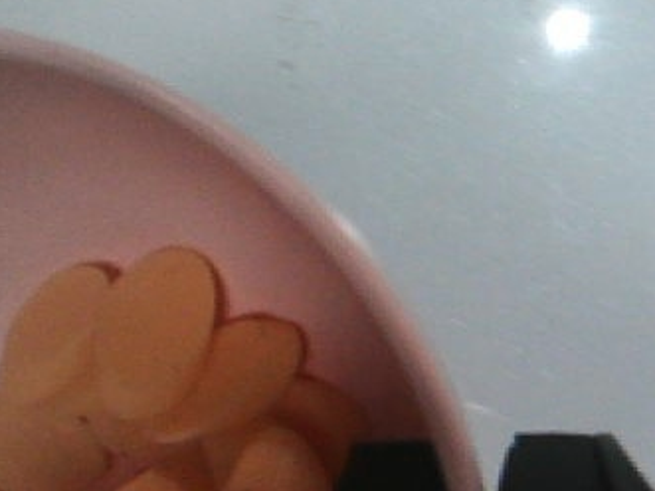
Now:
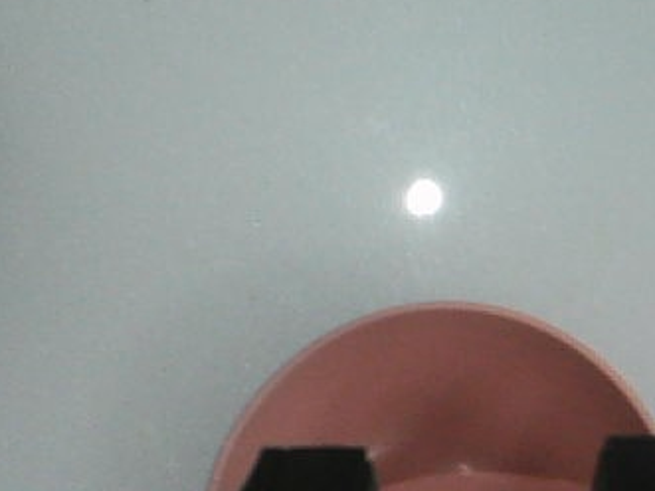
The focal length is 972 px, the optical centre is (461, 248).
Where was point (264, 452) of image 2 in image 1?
on the gripper
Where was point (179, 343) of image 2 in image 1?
out of view
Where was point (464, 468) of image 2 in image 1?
out of view
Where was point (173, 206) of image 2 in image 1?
hidden
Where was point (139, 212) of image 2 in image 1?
hidden
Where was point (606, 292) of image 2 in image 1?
out of view
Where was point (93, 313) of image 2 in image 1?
out of view
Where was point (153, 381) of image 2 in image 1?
out of view
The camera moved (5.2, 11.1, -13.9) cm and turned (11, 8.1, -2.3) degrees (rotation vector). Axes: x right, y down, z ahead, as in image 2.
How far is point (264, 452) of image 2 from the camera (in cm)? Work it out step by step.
Match in image 1: it moves with the camera, so can't triangulate
Depth by eye ≈ 11.7 cm
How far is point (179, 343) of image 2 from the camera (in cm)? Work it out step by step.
Match in image 1: out of view, so can't triangulate
Depth by eye ≈ 35.6 cm
